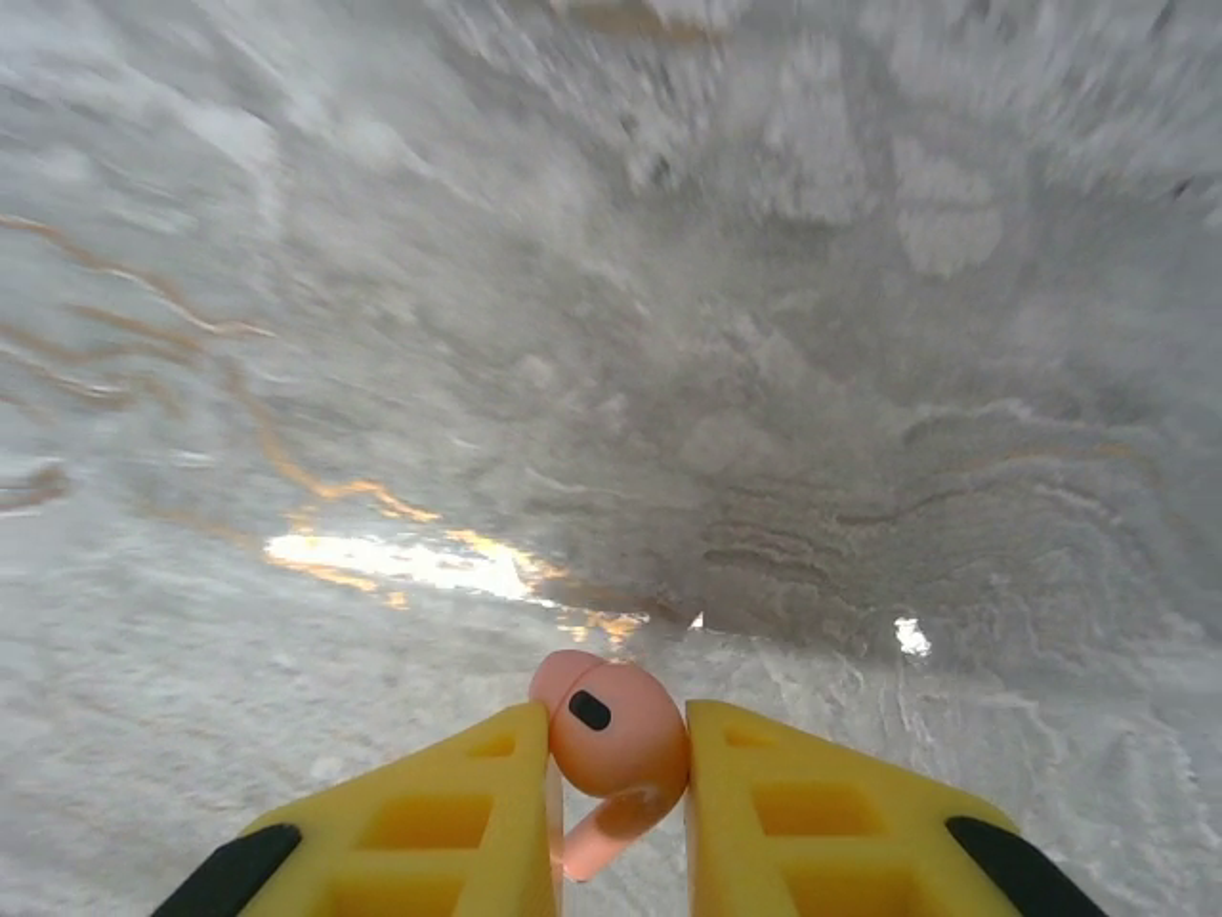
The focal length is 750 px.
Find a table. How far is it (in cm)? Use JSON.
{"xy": [766, 344], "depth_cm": 9.6}
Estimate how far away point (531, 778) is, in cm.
7.2
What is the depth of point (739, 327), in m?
0.096
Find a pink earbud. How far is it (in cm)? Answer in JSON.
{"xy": [615, 732], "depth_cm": 8.7}
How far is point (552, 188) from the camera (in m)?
0.095
